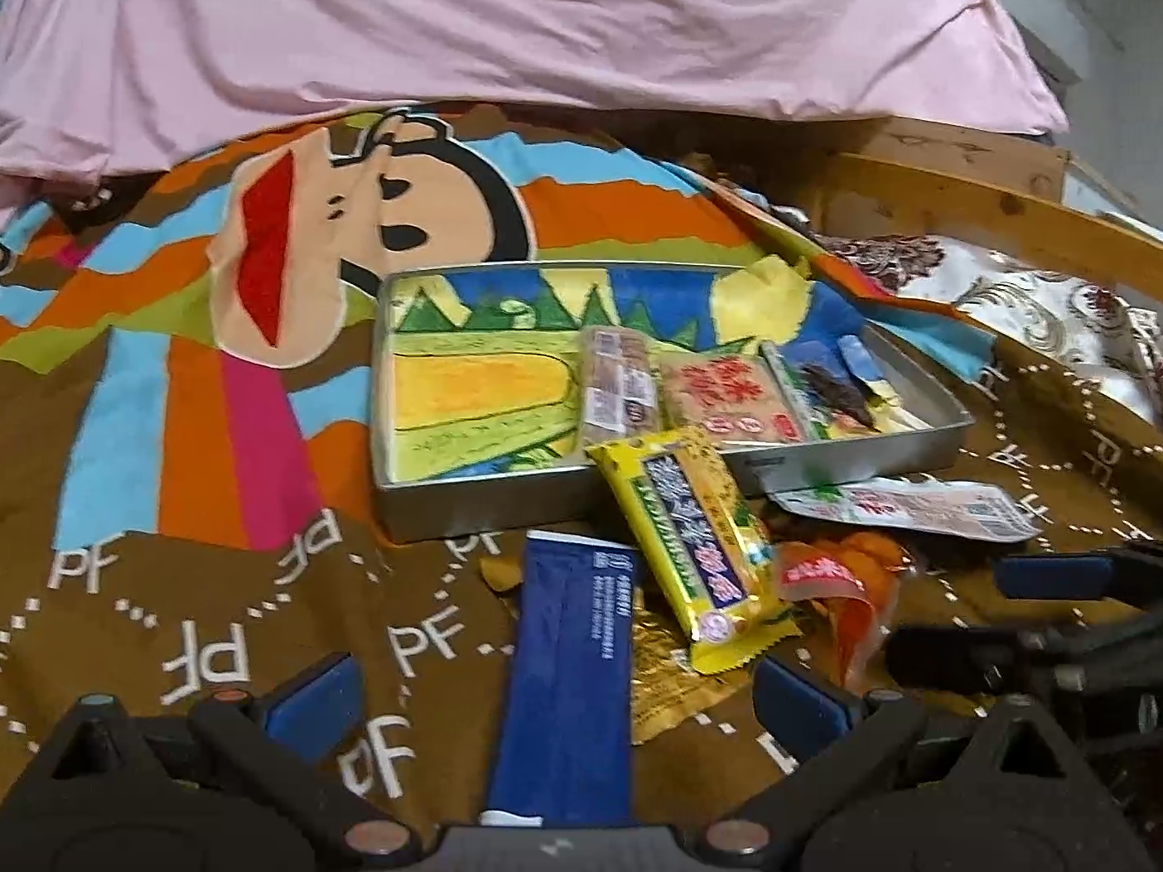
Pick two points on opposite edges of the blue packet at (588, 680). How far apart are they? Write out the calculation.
True span ≈ 3.7 cm
Edges: (509, 677), (631, 682)
Span in the image = sqrt((631 - 509)^2 + (682 - 677)^2) = 122 px
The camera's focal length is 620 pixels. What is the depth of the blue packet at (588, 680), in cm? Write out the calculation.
Distance = focal length * true span / span in the image = 620 * 3.7 / 122 = 18.8 cm
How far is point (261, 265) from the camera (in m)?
0.39
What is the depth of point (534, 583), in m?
0.22
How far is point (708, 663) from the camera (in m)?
0.21
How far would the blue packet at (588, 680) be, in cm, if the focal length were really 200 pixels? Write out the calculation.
Distance = focal length * true span / span in the image = 200 * 3.7 / 122 = 6.1 cm
